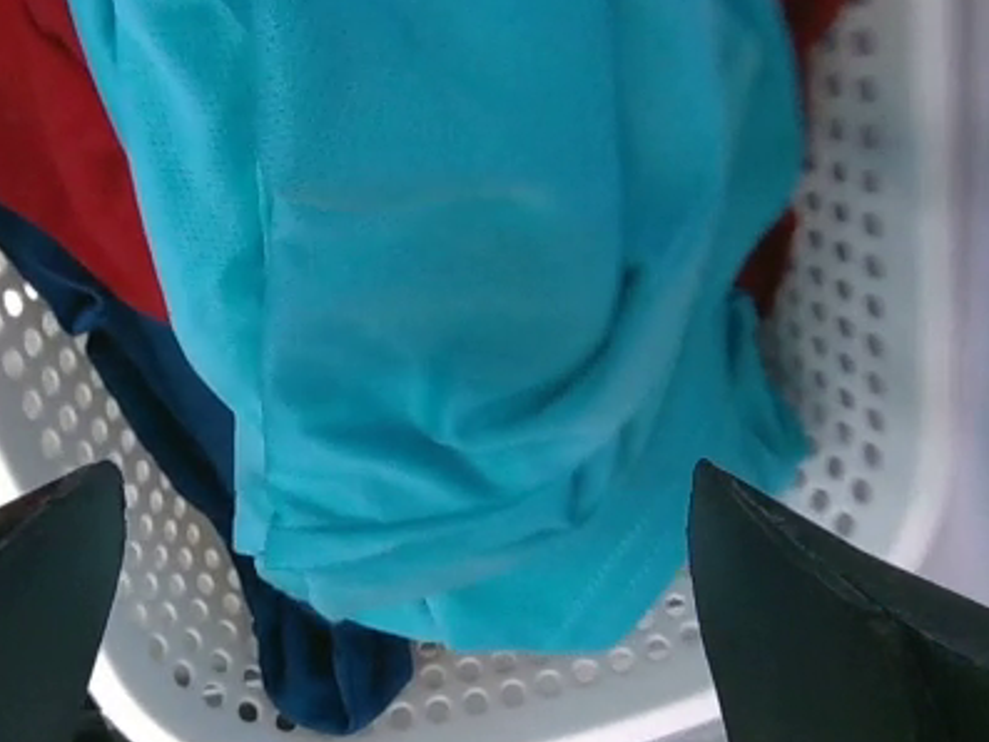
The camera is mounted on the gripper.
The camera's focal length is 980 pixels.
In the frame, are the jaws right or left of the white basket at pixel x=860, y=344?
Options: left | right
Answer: left
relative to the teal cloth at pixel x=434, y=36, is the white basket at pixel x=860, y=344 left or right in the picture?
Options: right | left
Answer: right
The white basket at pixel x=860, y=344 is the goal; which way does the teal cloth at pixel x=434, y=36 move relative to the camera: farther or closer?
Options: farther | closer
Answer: farther
